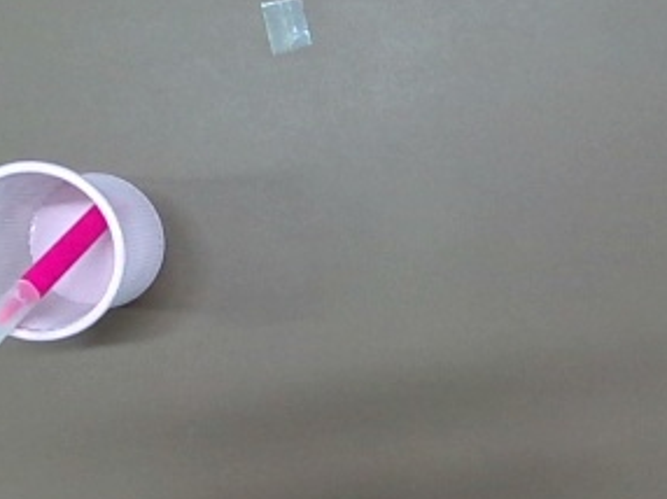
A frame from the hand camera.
Kindly provide the distance between the surface at (479,397) and the surface at (166,343).
=> roughly 7.7 in
How far into the scene is the surface at (162,213), counting from the camera?
=> 22.0 in, roughly.
How much distance lies between the surface at (549,206) and the surface at (50,357), point to point?
=> Roughly 12.6 in in a straight line.
At what distance from the camera does the surface at (50,357) appear?
=> About 22.4 in.
what is distance between the surface at (190,96) and the surface at (406,285)
=> My estimate is 6.7 in.
What distance is the surface at (406,285) from the camera at?
=> Approximately 21.7 in.
